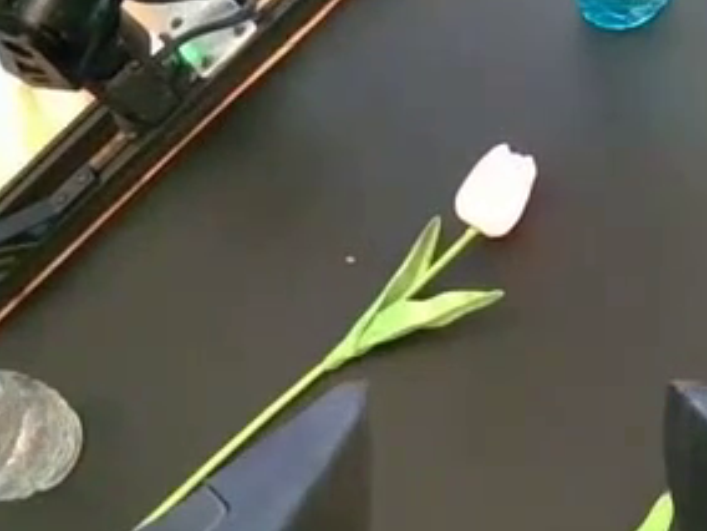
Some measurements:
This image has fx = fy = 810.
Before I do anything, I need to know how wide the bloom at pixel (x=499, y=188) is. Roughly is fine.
Roughly 3 cm
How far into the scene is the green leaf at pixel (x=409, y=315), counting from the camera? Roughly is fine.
Roughly 42 cm
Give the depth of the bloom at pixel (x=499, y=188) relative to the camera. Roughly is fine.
Roughly 42 cm
